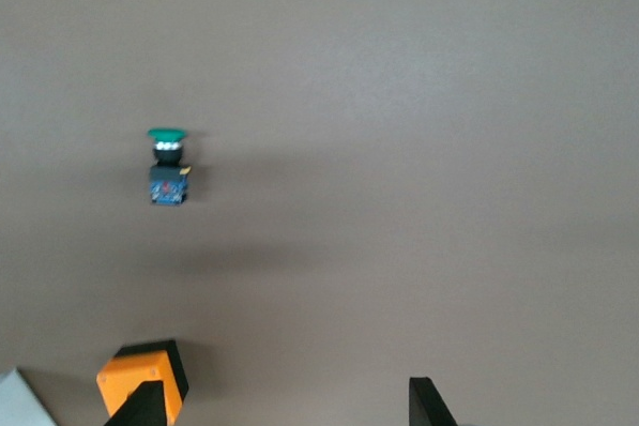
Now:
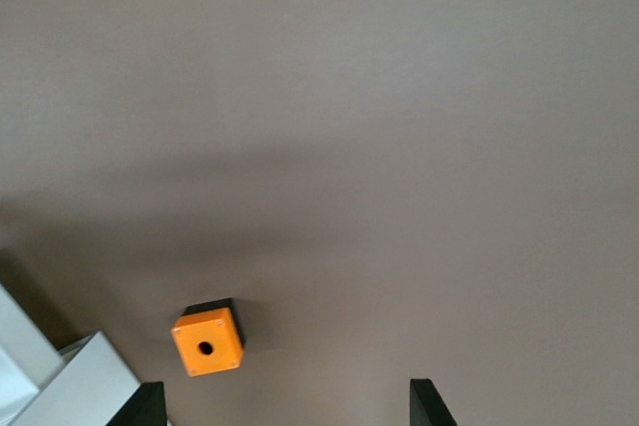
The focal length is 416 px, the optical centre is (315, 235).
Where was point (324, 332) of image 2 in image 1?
[280, 382]
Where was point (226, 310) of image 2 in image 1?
[166, 354]
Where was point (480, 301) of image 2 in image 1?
[457, 353]
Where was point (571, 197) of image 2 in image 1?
[562, 242]
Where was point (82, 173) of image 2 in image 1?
out of view
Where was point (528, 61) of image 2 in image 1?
[520, 89]
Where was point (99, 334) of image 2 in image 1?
[13, 375]
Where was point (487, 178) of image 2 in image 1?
[470, 216]
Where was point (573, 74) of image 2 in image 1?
[569, 106]
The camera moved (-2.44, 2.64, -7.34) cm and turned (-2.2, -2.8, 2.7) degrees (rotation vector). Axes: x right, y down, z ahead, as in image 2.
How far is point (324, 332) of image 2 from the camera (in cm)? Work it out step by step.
In image 1: (280, 382)
Lens distortion: small
With the camera's turn undone = (280, 382) rotated by (2.2, 2.8, -2.7) degrees = (307, 365)
Shift in y = 365 - 332 = 33 px
Pixels from centre = 365 - 235 = 130 px
Depth = (focal length · move down - pixels from centre · move ahead) / shift = (416 · 2.64 - 130 · (-7.34)) / 33 = (1098.24 - (-954.2)) / 33 = 2052.44 / 33 = 62.2 cm
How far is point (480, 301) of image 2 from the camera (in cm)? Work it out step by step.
In image 1: (457, 353)
Lens distortion: small
With the camera's turn undone = (457, 353) rotated by (2.2, 2.8, -2.7) degrees = (484, 331)
Shift in y = 331 - 301 = 30 px
Pixels from centre = 331 - 235 = 96 px
Depth = (focal length · move down - pixels from centre · move ahead) / shift = (416 · 2.64 - 96 · (-7.34)) / 30 = (1098.24 - (-704.64)) / 30 = 1802.88 / 30 = 60.1 cm
